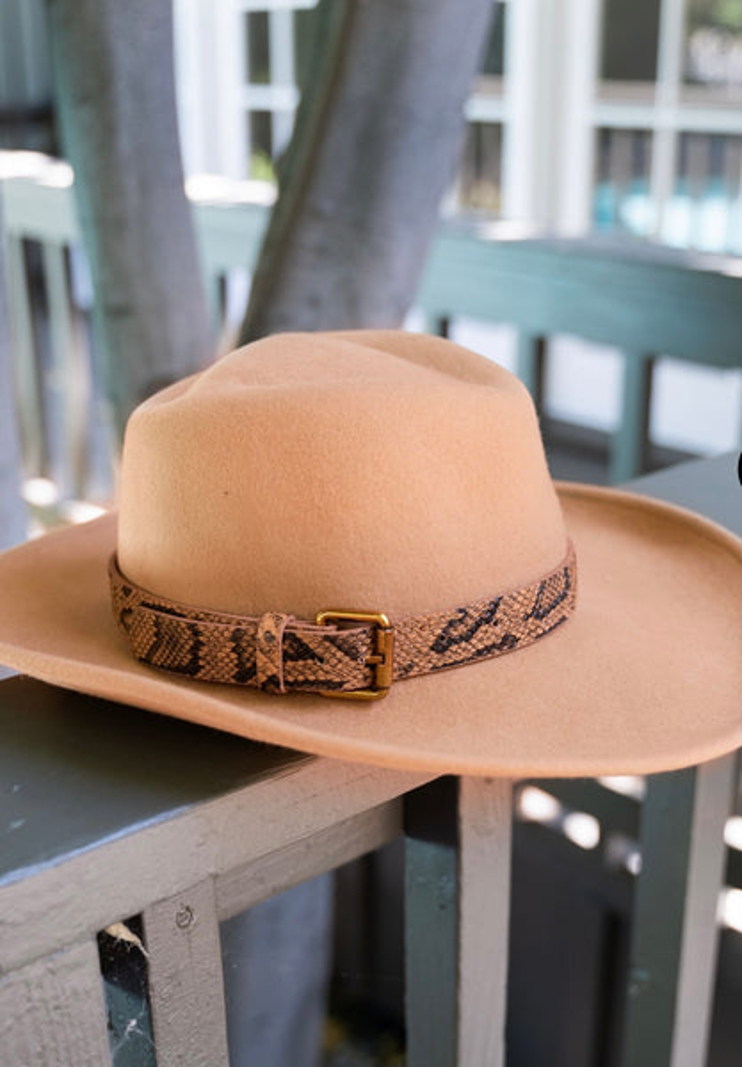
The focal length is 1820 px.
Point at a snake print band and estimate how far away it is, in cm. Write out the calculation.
Location: (337, 639)
Endpoints: (134, 646), (568, 617)
Size in the image = √((568 − 134)² + (646 − 617)²) = 435 px
Actual size ≈ 17.3 cm
Depth = focal length × actual size / size in the image = 1820 × 17.3 / 435 = 72.4 cm
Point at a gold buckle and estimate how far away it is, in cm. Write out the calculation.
Location: (376, 655)
Endpoints: (358, 612), (378, 699)
Size in the image = √((378 − 358)² + (699 − 612)²) = 89 px
Actual size ≈ 3.5 cm
Depth = focal length × actual size / size in the image = 1820 × 3.5 / 89 = 71.6 cm
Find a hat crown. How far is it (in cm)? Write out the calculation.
Location: (337, 481)
Endpoints: (123, 488), (547, 470)
Size in the image = √((547 − 123)² + (488 − 470)²) = 424 px
Actual size ≈ 17.2 cm
Depth = focal length × actual size / size in the image = 1820 × 17.2 / 424 = 73.8 cm
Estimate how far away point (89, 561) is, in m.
0.855
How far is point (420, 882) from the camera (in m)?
0.805
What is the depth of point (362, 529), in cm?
72.8
